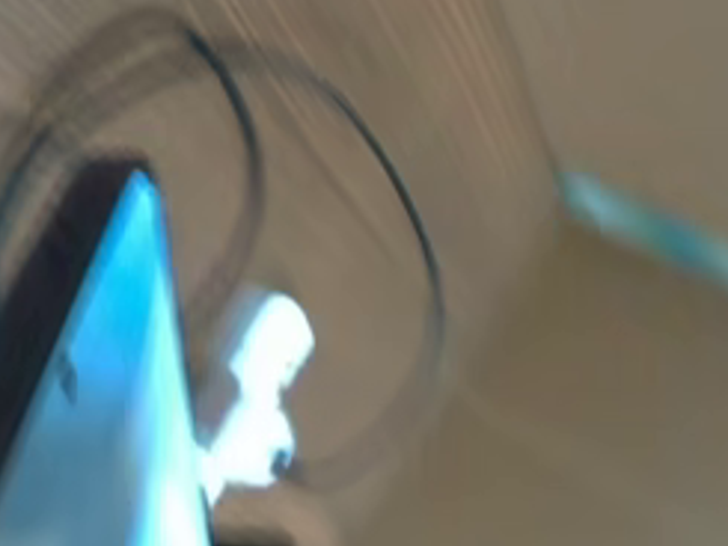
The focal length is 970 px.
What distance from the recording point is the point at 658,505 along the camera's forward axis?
896 millimetres

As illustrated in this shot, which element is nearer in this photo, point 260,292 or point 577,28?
point 260,292

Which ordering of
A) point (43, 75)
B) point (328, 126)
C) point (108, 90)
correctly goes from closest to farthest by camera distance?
point (43, 75), point (108, 90), point (328, 126)

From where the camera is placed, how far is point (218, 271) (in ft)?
1.85

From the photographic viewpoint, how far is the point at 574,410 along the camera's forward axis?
94.6cm

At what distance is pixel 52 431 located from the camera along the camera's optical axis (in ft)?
0.27

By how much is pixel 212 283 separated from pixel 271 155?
8.2 cm

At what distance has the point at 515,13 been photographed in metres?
0.70

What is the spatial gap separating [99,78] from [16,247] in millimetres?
85

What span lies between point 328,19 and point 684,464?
563 mm

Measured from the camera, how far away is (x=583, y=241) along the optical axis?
1.00 m

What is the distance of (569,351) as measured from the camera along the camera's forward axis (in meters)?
0.97

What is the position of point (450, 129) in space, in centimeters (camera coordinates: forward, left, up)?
(72.8, -6.0, 10.4)

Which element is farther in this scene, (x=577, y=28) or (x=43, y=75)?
(x=577, y=28)

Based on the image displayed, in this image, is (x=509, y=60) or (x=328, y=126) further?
(x=509, y=60)

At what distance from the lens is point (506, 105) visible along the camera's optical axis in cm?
79.2

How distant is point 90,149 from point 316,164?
0.619 ft

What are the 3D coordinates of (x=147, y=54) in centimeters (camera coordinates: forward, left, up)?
(44.1, 10.0, 10.0)

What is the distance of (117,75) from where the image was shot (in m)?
0.43

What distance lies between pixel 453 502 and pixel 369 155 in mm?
430

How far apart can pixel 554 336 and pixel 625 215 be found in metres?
0.13

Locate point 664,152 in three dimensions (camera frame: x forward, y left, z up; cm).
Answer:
(78.3, -22.5, 9.1)

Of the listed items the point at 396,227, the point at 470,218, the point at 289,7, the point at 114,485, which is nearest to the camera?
the point at 114,485
